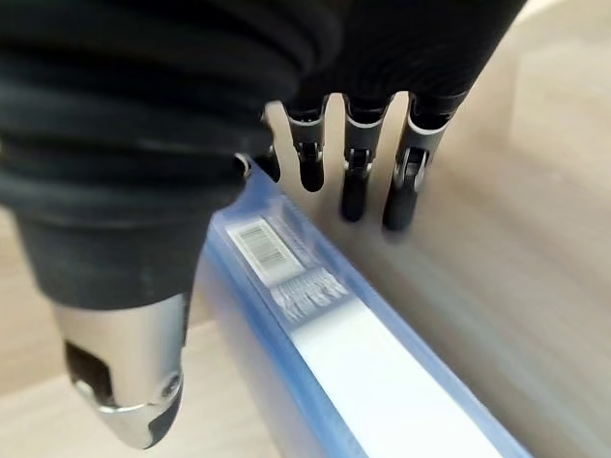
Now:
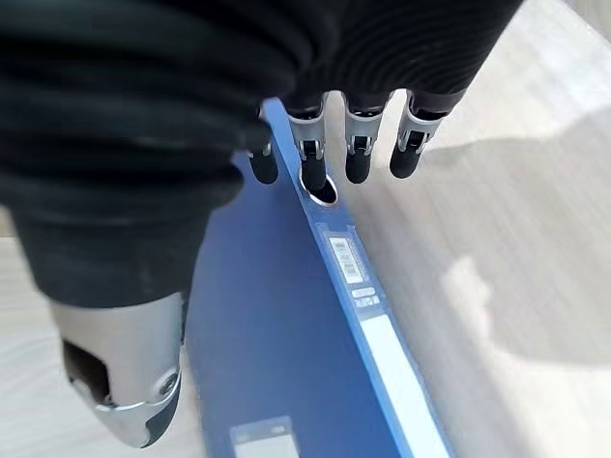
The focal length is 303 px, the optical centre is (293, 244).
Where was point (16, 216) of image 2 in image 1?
on the gripper
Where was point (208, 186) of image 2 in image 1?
on the gripper
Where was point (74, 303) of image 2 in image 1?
on the gripper
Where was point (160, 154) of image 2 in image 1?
on the gripper
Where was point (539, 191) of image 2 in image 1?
out of view
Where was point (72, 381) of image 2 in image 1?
on the gripper
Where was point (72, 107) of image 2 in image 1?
on the gripper
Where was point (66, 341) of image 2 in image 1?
on the gripper
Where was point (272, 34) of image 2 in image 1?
on the gripper
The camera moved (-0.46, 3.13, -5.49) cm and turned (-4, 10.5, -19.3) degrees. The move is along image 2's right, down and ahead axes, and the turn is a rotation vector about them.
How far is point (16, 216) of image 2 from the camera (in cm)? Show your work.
Same point in image 1: it moves with the camera, so can't triangulate
Depth by eye ≈ 4.7 cm
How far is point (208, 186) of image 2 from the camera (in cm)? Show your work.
Same point in image 1: it moves with the camera, so can't triangulate
Depth by eye ≈ 5.6 cm
